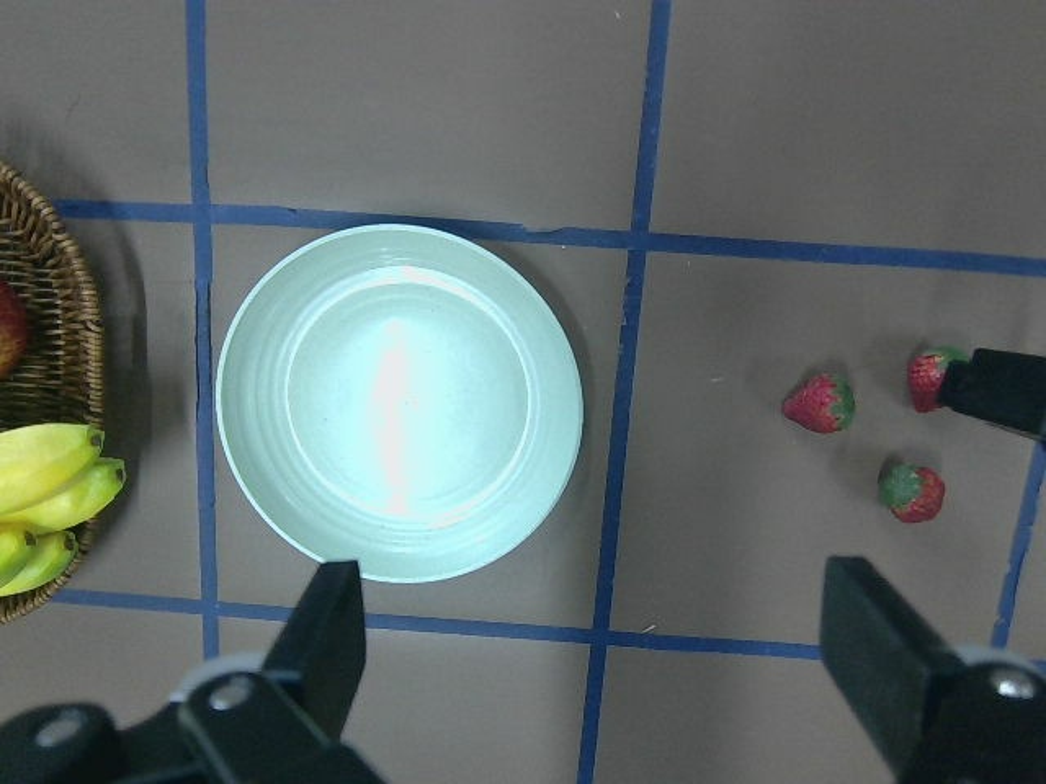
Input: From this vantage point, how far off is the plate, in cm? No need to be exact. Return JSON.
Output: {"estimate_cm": 43}
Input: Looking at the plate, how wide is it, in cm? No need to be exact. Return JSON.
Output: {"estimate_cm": 20}
